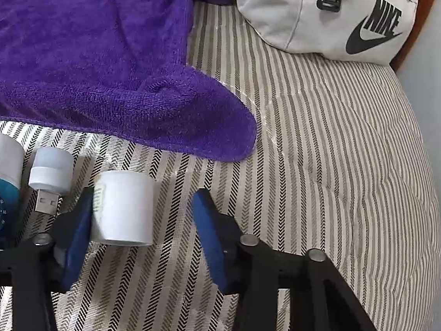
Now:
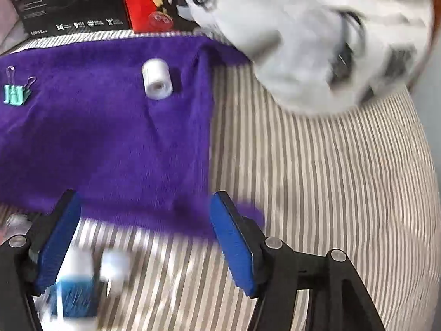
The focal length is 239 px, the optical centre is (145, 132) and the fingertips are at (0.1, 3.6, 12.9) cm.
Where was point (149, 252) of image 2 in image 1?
[100, 161]
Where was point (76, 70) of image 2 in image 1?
out of view
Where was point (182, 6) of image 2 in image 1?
out of view
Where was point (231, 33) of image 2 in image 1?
out of view
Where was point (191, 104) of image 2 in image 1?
[167, 18]
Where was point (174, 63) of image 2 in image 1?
out of view
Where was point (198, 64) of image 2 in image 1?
out of view
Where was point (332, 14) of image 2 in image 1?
out of view
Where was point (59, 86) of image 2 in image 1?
[31, 6]
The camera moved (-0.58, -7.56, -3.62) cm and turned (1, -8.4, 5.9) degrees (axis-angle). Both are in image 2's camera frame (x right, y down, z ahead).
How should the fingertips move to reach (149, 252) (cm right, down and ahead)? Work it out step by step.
Match in image 1: (100, 161)
Lens distortion: too large to triangulate
Depth by eye ≈ 17.7 cm
Right of the camera ≈ 0.3 cm
Down from the camera ≈ 9.7 cm
From the fingertips = (right, down, depth) - fingertips = (0.3, 9.7, 17.7) - (0.1, 3.6, 12.9) = (0.2, 6.1, 4.8) cm
Between the fingers? no
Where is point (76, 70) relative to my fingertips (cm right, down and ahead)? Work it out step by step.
Match in image 1: out of view, so can't triangulate
Depth by eye ≈ 30.7 cm
Right of the camera ≈ -9.4 cm
Down from the camera ≈ -8.4 cm
From the fingertips = (right, down, depth) - fingertips = (-9.4, -8.4, 30.7) - (0.1, 3.6, 12.9) = (-9.5, -12.0, 17.8) cm
Between the fingers? no
